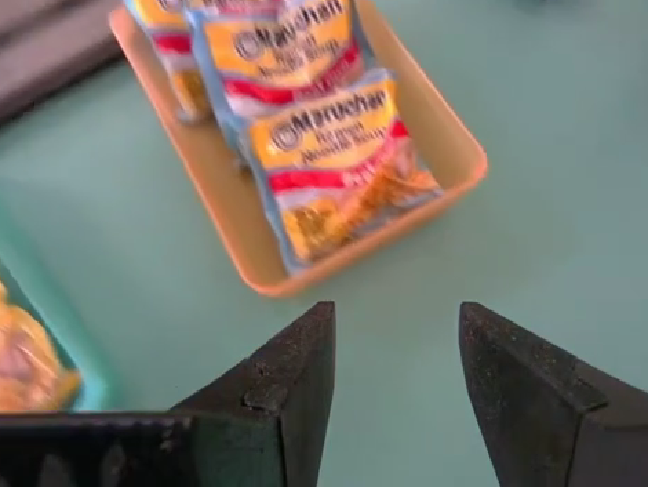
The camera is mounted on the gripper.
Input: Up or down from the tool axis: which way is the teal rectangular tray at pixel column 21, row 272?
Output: down
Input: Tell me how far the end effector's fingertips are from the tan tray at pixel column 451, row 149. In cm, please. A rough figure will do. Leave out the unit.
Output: 25
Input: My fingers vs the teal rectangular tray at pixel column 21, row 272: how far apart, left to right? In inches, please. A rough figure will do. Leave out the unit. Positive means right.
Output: -9
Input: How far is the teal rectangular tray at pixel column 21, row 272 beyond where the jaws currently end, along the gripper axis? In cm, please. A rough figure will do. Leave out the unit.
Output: 18
